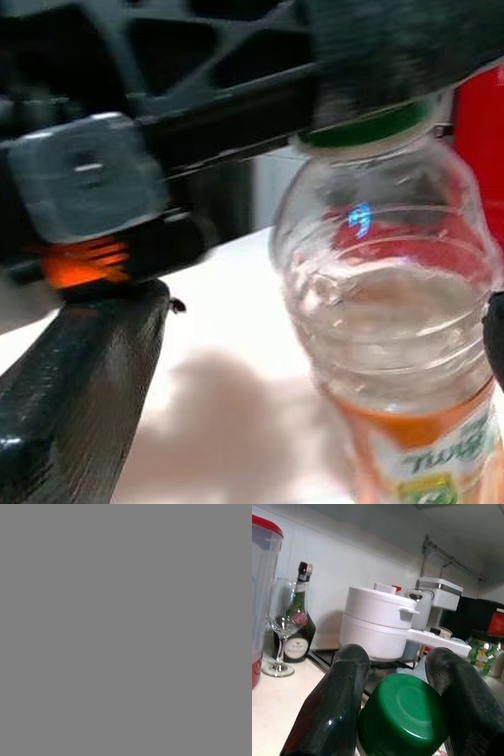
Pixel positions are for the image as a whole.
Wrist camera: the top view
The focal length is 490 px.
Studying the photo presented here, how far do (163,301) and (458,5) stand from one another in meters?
0.07

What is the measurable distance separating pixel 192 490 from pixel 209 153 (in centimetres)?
18.2

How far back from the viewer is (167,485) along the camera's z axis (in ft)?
0.71

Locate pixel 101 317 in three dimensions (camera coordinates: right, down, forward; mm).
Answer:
(-23, 10, 76)

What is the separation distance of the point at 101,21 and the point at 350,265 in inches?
3.16

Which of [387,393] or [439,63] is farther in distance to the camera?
[387,393]

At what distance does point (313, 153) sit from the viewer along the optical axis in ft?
0.35

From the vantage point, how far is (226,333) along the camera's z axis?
333 mm

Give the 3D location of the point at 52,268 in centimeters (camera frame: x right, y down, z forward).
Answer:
(-3.3, 0.3, 8.4)

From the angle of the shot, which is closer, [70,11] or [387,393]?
[70,11]

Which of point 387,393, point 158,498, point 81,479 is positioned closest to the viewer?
point 81,479

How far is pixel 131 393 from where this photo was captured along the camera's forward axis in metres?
0.08

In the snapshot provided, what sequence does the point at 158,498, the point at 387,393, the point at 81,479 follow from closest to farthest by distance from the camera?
the point at 81,479
the point at 387,393
the point at 158,498

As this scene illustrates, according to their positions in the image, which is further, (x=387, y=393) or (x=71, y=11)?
(x=387, y=393)

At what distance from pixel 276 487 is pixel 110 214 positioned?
177 mm

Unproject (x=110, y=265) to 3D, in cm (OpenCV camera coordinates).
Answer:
(-2.4, 0.2, 8.7)

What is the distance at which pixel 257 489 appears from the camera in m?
0.21

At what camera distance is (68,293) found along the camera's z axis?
0.288 ft

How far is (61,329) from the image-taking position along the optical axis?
0.07 metres

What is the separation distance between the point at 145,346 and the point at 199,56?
49mm

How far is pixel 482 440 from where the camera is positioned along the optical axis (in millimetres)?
149

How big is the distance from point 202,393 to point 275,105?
226 millimetres

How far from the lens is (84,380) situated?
6.5cm
